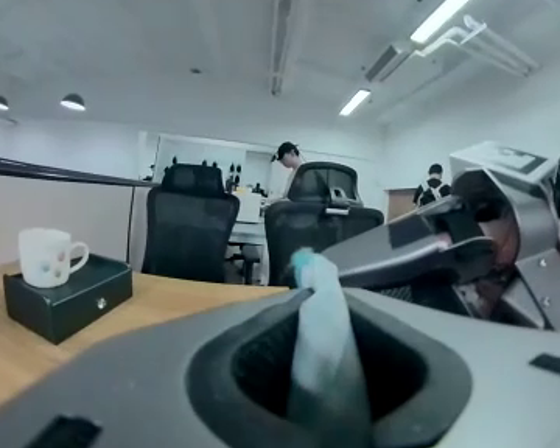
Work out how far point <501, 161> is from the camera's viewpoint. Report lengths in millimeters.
113
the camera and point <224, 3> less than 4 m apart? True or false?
True
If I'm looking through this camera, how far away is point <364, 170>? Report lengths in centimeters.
504.7
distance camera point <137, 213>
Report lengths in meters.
1.234
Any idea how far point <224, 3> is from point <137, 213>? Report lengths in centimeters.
312.3
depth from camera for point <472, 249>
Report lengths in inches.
4.1
